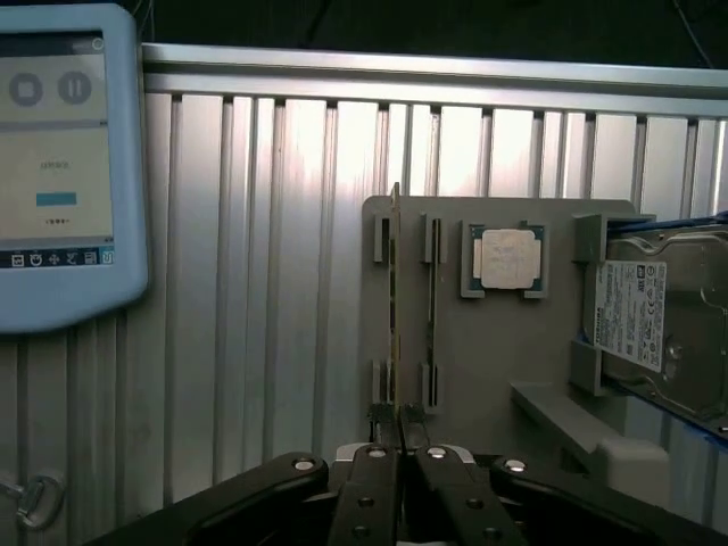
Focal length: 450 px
How far into the scene is the surface at (93,338), counting from the camera?
a) 13.7 in
b) 3.3 in
c) 6.7 in
a

How far off is the surface at (131,259) from whoever took this picture?
a) 12.3 in
b) 17.9 in
c) 26.2 in
d) 38.1 in
a

Which is closest to the camera between the surface at (383,40) and the surface at (134,516)?
a) the surface at (134,516)
b) the surface at (383,40)
a

Which is more close to camera, the surface at (499,39) or the surface at (182,275)?
a) the surface at (182,275)
b) the surface at (499,39)
a

